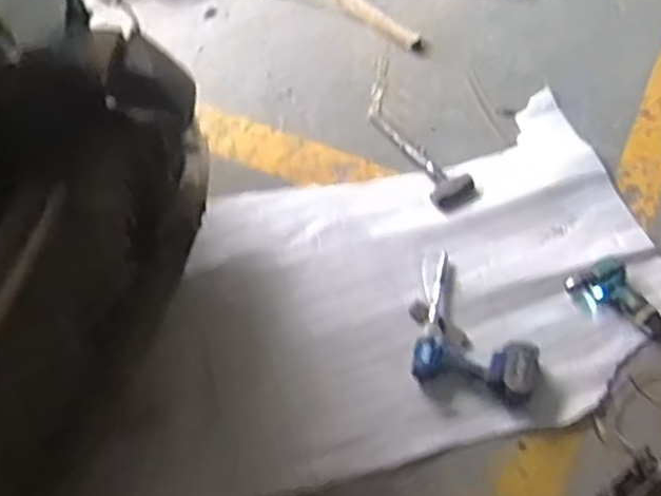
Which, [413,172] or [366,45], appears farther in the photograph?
[366,45]

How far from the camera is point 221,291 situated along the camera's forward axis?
168.3 cm

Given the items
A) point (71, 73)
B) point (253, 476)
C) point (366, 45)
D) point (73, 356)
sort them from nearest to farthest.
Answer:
point (71, 73)
point (73, 356)
point (253, 476)
point (366, 45)

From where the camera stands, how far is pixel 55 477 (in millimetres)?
1219

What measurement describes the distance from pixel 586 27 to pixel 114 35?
120.9 cm

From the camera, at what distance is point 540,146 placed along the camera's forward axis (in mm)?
1766

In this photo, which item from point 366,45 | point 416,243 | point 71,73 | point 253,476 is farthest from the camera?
point 366,45

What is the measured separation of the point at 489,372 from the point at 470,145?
61.8 centimetres

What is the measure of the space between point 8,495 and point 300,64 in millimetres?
1301

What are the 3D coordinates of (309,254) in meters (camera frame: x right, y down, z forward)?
(-0.049, 0.016, 1.708)

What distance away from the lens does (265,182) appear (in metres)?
1.837

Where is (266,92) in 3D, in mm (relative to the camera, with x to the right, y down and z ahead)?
(-177, -429, 1999)

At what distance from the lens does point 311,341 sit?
64.21 inches

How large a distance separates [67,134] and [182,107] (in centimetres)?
28.7

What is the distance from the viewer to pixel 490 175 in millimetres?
1739

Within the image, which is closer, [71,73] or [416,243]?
[71,73]

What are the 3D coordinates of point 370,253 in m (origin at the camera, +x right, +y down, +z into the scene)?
(0.095, 0.014, 1.694)

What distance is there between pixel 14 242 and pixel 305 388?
72.3cm

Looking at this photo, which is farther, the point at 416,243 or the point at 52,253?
the point at 416,243

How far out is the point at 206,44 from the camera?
6.961ft

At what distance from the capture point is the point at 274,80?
2017mm

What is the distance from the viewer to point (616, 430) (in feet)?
4.770

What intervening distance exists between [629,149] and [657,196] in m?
0.157
